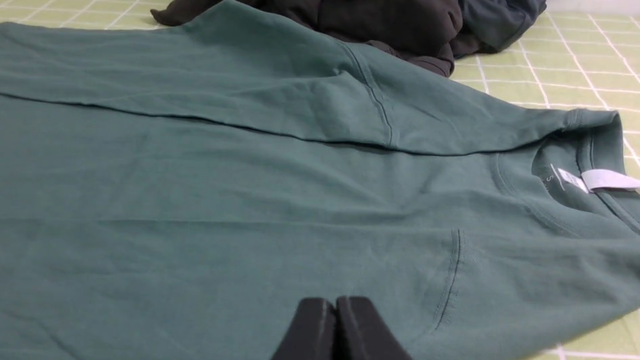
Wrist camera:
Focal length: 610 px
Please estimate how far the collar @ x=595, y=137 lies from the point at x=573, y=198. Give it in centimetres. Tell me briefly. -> Looks like 8.4cm.
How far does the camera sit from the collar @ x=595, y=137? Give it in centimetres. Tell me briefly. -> 46.3cm from the camera.
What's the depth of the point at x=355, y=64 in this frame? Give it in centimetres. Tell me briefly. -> Close to 50.5cm.
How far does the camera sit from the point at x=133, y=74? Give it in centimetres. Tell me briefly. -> 52.1cm, roughly.
